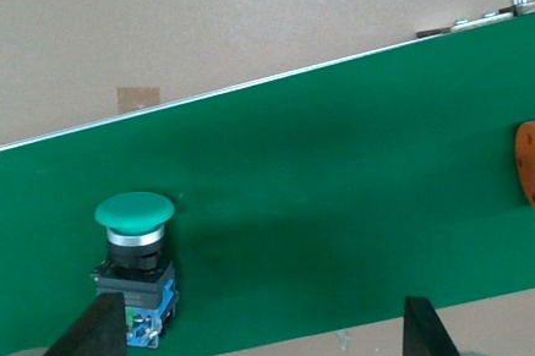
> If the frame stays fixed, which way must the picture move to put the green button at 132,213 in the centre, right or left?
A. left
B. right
B.
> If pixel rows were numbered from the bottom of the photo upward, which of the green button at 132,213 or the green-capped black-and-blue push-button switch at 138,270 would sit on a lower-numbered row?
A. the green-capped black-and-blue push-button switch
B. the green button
A.
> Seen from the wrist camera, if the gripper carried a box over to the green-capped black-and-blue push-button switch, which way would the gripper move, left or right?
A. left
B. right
A.
